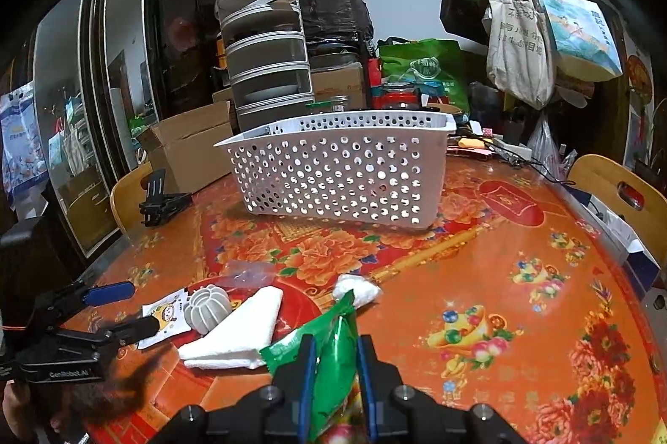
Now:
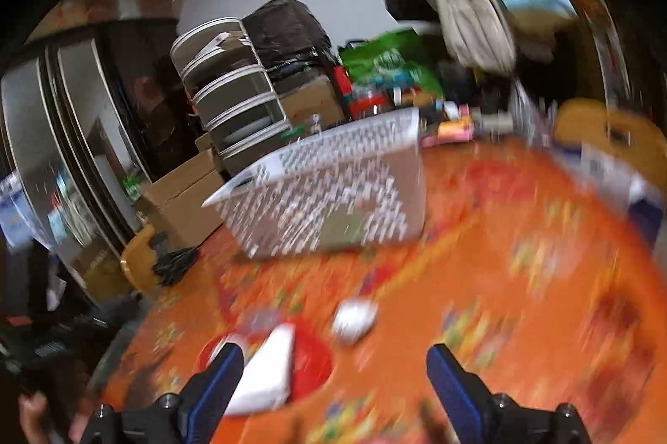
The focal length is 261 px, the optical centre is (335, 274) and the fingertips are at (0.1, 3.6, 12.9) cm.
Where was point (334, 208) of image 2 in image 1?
[347, 181]
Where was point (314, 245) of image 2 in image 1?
[319, 213]
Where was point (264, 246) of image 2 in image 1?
[266, 203]
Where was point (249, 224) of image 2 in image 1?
[255, 177]
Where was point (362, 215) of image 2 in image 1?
[374, 195]
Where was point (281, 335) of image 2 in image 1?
[267, 295]
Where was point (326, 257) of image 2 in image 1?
[329, 228]
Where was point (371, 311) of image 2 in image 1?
[368, 291]
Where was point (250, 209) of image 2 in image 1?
[260, 162]
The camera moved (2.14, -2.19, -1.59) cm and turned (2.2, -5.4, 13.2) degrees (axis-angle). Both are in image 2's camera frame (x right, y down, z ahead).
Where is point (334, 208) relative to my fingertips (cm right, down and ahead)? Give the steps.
Match in image 1: (347, 181)
Lens distortion: too large to triangulate
Estimated depth ~ 28.1 cm
Right of the camera ~ -0.1 cm
Down from the camera ~ -7.3 cm
Offset = (right, down, depth) - fingertips = (-0.1, -7.3, 28.1) - (0.1, 3.6, 12.9) = (-0.2, -10.9, 15.2) cm
Would the fingertips close on that exact spot? no
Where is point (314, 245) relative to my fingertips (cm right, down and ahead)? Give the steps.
Match in image 1: (319, 213)
Lens distortion: small
Corrected for the turn = (319, 213) rotated by (-2.2, 5.4, -13.2) degrees = (331, 226)
Parallax in y = 226 - 245 = -19 px
Pixels from centre = 226 - 274 = -48 px
Depth = (focal length * move down - pixels from centre * move ahead) / parallax = (261 * (-2.19) - (-48) * (-1.59)) / (-19) = (-571.59 - 76.32) / (-19) = -647.91 / (-19) = 34.1 cm
Right of the camera = (x - centre x) * depth / focal length = (314 - 335) * 34.1 / 261 = -2.7 cm
Down from the camera = (y - centre y) * depth / focal length = (245 - 274) * 34.1 / 261 = -3.8 cm
Offset = (right, down, depth) - fingertips = (-2.7, -3.8, 34.1) - (0.1, 3.6, 12.9) = (-2.8, -7.4, 21.2) cm
Would the fingertips close on that exact spot? no
